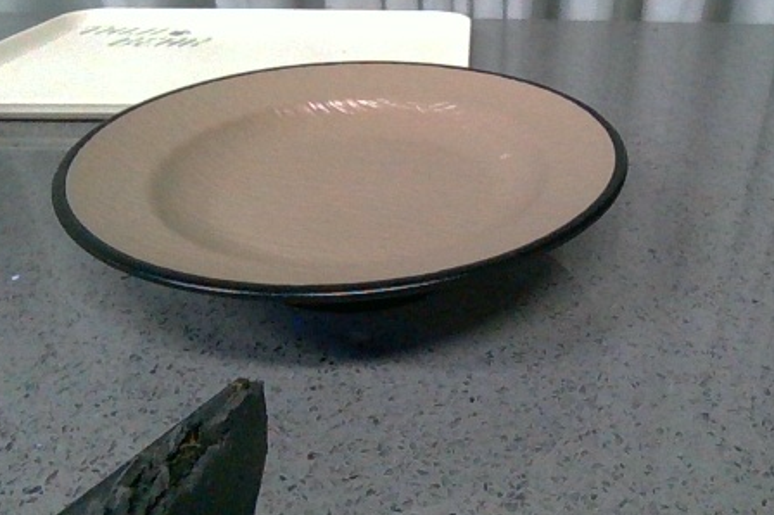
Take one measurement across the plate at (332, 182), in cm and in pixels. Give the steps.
Physical span: about 20.5 cm
Opposite edges: (54, 198), (625, 168)
Apparent span = sqrt((625 - 54)^2 + (198 - 168)^2) = 572 px
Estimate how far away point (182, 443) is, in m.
0.083
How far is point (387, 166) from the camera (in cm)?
33.0
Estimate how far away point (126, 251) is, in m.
0.208
